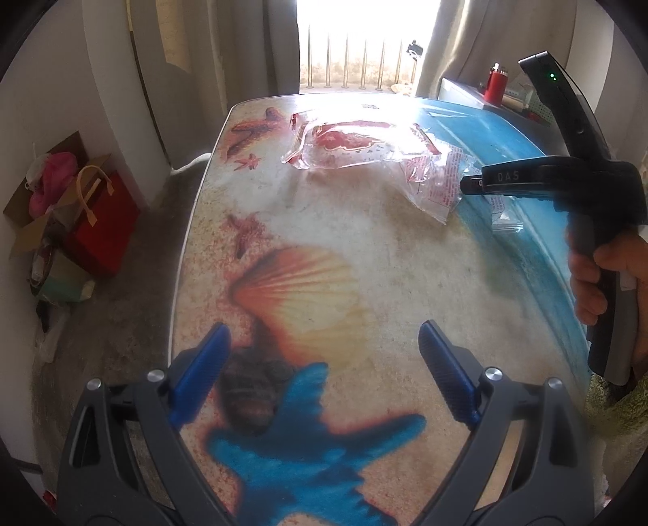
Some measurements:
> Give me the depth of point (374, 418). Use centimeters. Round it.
11cm.
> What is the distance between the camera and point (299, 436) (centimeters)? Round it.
11cm.
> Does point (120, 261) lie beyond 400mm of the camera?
yep
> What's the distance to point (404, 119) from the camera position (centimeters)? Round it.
Depth: 32cm.
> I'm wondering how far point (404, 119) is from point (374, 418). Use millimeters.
~366mm
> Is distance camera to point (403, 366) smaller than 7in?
yep
